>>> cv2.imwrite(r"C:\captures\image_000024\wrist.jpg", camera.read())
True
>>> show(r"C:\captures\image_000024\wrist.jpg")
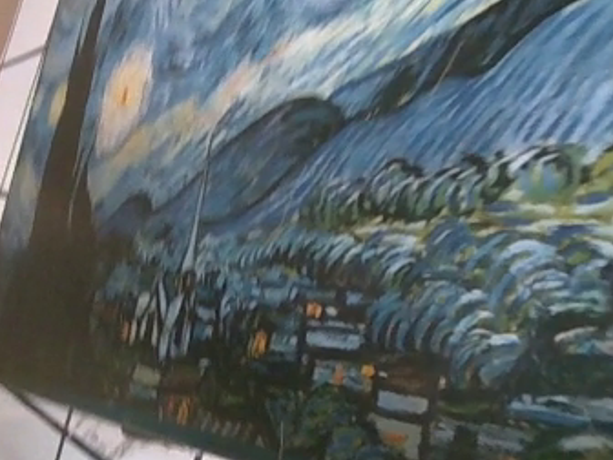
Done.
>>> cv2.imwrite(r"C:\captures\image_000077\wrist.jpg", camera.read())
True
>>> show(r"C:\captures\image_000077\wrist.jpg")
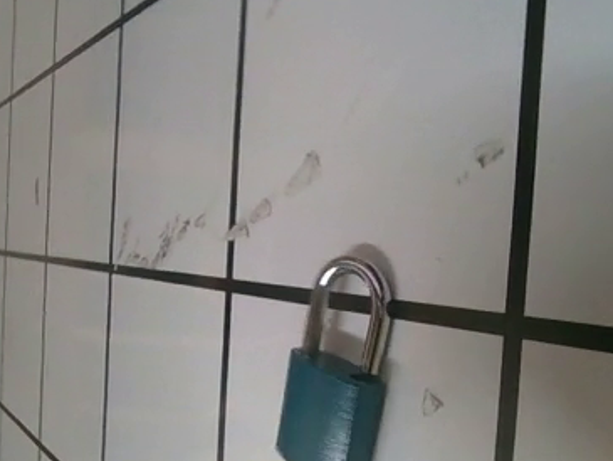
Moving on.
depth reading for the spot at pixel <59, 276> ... 333 mm
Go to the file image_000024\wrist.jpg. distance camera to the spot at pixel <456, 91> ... 76 mm
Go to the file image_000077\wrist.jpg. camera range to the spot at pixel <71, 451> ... 305 mm
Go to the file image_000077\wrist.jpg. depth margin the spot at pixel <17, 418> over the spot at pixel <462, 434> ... 275 mm
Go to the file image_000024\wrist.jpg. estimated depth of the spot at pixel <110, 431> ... 265 mm
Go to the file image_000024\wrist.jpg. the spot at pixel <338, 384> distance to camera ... 77 mm
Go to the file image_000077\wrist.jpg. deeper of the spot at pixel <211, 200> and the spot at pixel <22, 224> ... The spot at pixel <22, 224>
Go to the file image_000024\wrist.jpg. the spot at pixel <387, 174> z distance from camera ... 80 mm
